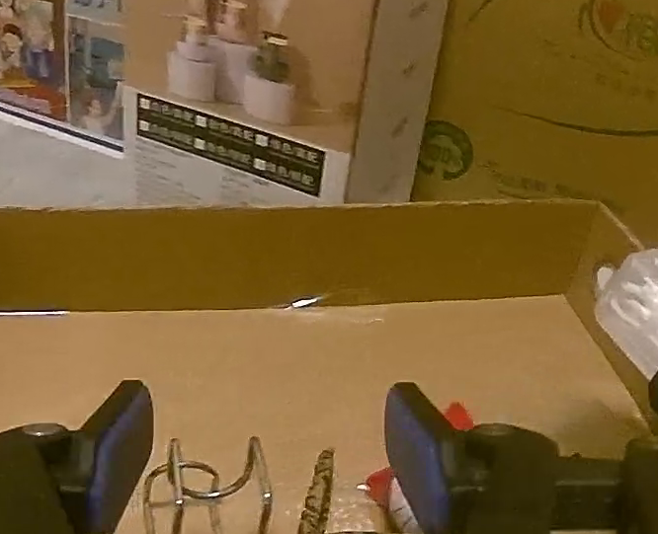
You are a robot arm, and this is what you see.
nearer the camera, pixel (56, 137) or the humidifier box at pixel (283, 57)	the humidifier box at pixel (283, 57)
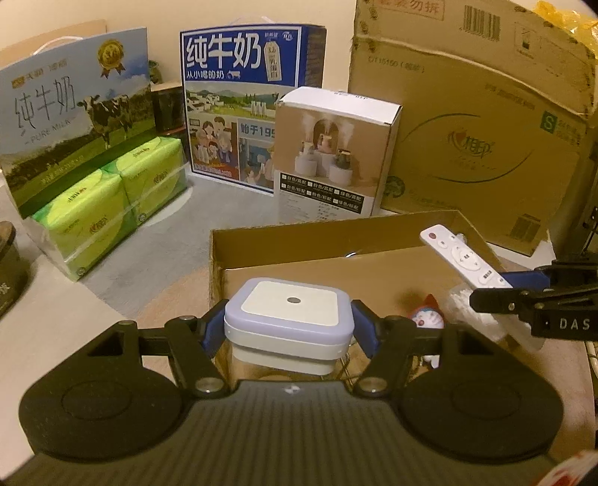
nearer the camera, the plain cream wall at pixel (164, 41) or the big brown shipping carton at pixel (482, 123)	the big brown shipping carton
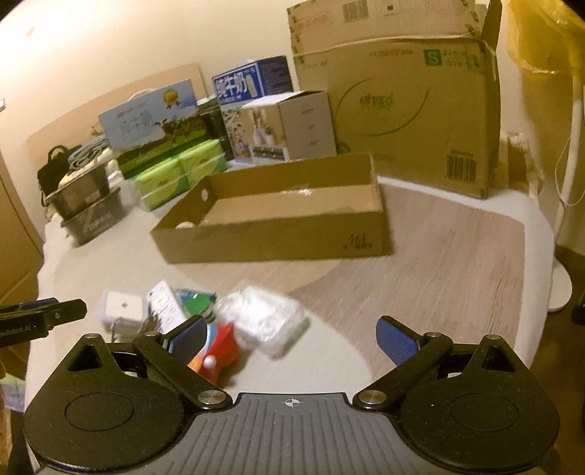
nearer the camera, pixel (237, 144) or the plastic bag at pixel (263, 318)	the plastic bag at pixel (263, 318)
